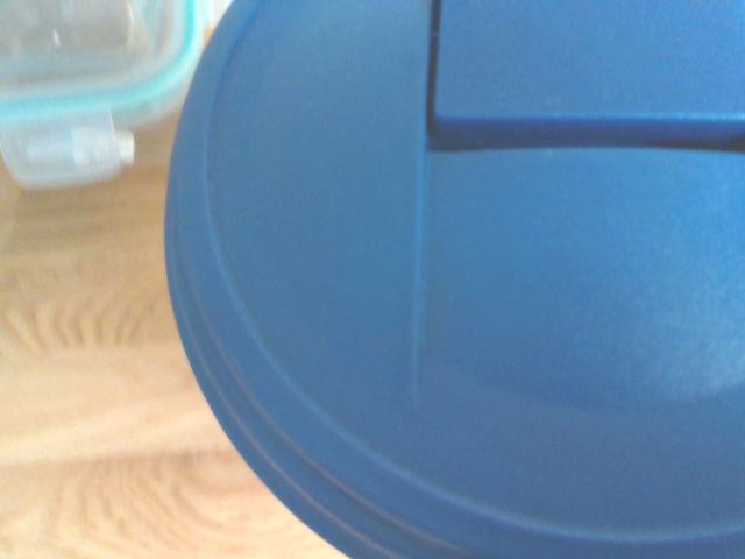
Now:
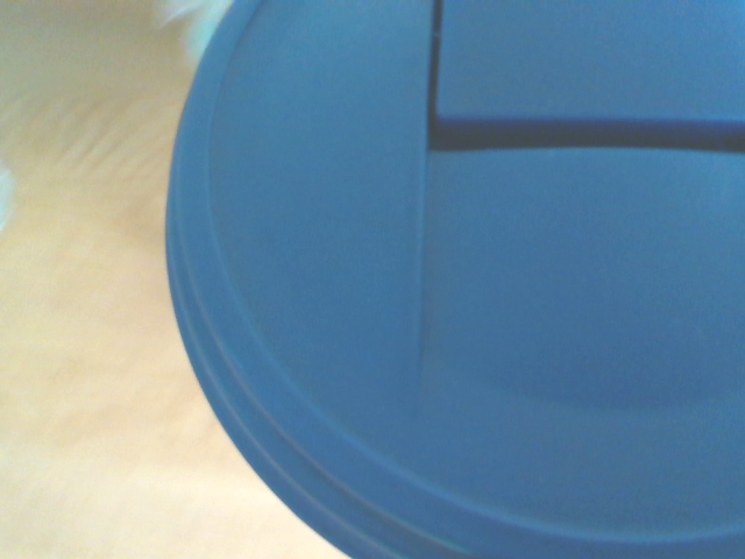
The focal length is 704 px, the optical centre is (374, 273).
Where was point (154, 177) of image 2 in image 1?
out of view
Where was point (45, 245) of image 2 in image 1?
out of view
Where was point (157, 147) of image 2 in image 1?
out of view
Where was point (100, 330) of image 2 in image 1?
out of view
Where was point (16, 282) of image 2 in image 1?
out of view
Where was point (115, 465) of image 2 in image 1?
out of view
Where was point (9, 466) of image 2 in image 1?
out of view
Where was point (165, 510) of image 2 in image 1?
out of view
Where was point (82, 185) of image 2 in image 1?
out of view
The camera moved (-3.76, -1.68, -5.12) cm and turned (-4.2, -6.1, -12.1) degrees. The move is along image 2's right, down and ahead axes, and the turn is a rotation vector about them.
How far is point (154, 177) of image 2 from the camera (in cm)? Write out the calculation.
Match in image 1: out of view, so can't triangulate
Estimated depth ~ 41.3 cm
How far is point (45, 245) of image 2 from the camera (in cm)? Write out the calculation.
Match in image 1: out of view, so can't triangulate
Estimated depth ~ 40.0 cm
